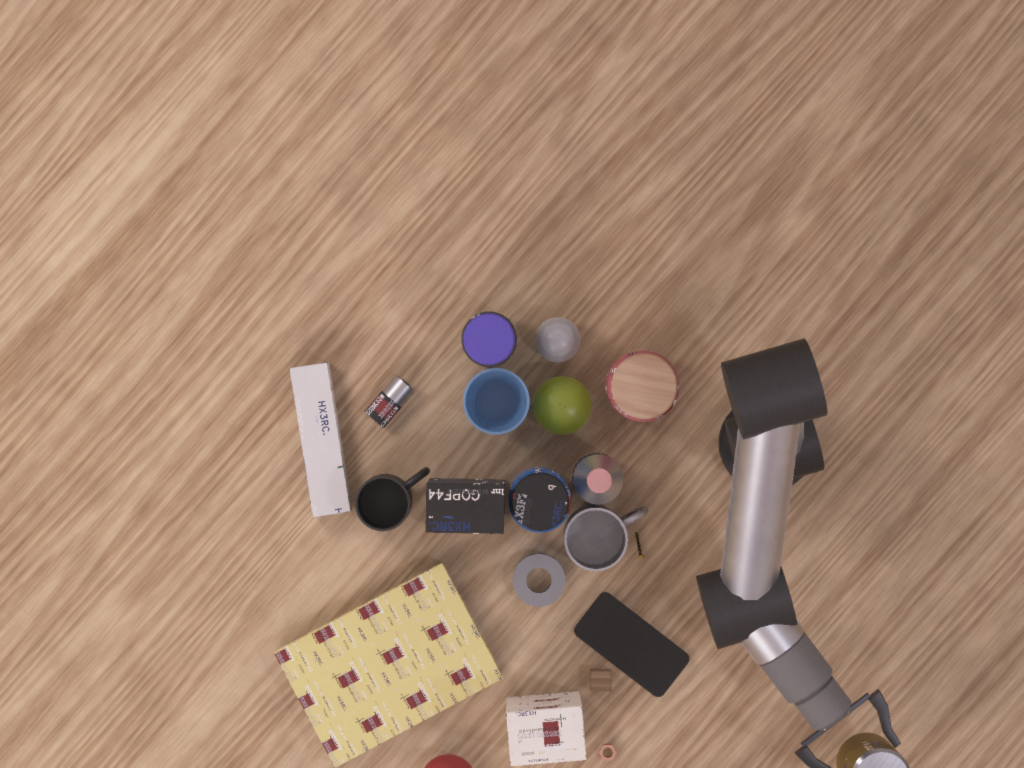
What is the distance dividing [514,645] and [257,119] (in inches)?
29.18

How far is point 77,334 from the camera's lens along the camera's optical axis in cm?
374.7

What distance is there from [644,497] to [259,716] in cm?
56.1

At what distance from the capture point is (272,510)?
3.748 m

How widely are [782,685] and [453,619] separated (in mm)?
432

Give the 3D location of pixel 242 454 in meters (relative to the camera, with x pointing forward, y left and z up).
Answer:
(3.748, 0.341, -0.089)

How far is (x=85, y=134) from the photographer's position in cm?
374.7

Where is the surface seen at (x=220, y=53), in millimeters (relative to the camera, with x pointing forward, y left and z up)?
(3746, 369, 418)

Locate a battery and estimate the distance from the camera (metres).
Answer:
(389, 401), 3.714 metres

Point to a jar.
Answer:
(489, 339)

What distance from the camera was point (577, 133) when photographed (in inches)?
147.51

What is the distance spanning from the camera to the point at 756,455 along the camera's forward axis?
11.202 feet

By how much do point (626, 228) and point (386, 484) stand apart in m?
0.444

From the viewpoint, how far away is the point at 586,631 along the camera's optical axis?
3740 mm

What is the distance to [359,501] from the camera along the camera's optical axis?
371.3 centimetres

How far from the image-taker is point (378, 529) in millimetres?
3660
